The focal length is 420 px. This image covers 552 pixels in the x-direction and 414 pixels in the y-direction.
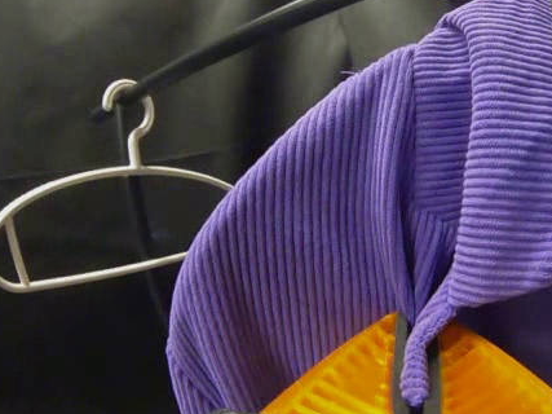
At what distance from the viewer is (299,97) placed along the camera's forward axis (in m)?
0.699

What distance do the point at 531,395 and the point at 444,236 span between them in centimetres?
6.8

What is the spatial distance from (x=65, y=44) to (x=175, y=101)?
19.4 cm

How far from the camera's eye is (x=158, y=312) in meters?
0.384

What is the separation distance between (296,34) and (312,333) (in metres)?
0.705

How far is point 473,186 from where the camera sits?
110 millimetres

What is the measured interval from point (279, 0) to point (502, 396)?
795 mm

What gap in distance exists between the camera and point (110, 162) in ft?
1.709

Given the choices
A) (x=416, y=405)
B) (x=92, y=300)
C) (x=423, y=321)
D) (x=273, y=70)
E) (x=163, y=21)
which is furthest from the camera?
(x=273, y=70)

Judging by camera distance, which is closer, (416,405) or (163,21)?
(416,405)

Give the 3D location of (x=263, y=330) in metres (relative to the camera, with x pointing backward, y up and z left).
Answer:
(-0.144, -0.050, 0.007)

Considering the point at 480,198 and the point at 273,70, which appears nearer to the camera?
the point at 480,198

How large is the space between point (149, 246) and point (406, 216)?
30.4cm

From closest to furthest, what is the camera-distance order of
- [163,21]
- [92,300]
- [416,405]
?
[416,405] < [92,300] < [163,21]

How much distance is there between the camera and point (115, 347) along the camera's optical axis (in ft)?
1.659

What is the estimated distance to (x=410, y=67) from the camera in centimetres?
13.2

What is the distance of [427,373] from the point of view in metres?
0.103

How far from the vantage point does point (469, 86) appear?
0.408 ft

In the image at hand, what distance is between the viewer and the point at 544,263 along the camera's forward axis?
0.101 metres

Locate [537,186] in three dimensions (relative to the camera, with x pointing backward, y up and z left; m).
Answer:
(-0.104, 0.004, -0.076)

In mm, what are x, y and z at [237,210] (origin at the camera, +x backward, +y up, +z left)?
(-141, -2, 13)

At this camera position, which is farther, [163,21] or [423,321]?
[163,21]

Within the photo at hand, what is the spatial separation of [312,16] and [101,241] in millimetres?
419
